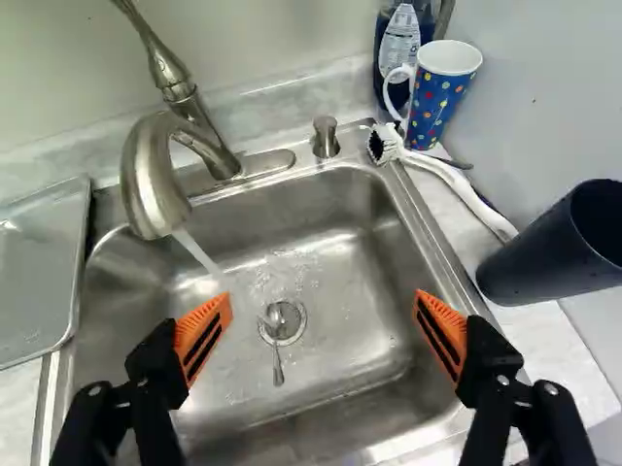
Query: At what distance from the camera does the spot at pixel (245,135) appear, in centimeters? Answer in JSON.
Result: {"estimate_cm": 46.6}
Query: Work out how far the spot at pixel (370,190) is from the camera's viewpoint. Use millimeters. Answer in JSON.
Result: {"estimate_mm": 444}
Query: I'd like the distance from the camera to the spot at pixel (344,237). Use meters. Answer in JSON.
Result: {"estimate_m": 0.573}
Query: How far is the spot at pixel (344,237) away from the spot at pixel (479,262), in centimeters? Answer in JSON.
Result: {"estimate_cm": 29.7}
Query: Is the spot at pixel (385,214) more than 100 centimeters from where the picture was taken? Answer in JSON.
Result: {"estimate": false}
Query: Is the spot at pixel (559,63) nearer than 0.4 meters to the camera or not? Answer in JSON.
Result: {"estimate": true}
